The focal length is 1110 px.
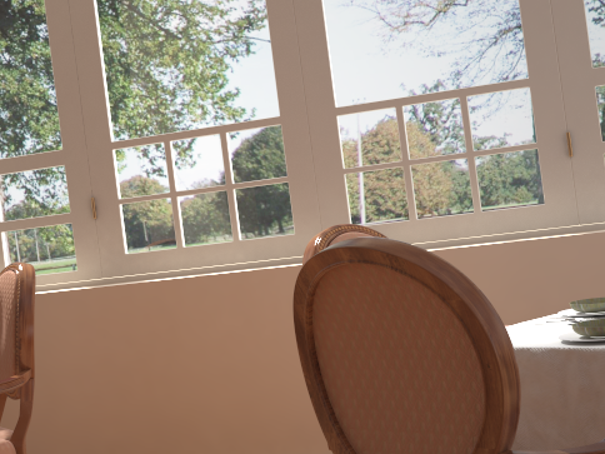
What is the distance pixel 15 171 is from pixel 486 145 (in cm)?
172

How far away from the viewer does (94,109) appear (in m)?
4.01

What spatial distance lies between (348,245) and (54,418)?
2.60 meters

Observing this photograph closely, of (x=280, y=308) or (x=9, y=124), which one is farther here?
(x=9, y=124)

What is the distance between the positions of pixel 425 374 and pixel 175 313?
2277 millimetres

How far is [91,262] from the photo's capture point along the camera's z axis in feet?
13.2

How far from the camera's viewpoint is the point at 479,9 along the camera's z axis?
146 inches

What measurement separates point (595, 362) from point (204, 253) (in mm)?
2122

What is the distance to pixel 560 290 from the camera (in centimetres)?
354

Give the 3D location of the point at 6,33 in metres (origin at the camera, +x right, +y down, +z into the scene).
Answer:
(-1.11, -0.73, 4.08)

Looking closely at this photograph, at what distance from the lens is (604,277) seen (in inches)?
138

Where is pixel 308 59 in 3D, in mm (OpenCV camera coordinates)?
(18, -577, 3832)

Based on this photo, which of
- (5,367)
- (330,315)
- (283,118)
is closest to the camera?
(330,315)

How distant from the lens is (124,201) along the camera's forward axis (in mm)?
3998

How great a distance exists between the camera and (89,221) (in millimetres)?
4029

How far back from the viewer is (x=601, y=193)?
365 centimetres

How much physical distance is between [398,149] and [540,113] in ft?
1.55

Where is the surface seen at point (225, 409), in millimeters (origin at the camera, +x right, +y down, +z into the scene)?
(-264, 623, 3790)

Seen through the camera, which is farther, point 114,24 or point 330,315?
point 114,24

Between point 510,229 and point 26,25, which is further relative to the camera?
point 26,25

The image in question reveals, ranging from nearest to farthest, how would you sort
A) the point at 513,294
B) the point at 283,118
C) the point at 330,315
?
the point at 330,315
the point at 513,294
the point at 283,118

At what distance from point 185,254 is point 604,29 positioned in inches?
62.5

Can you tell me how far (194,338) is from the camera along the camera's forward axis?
150 inches
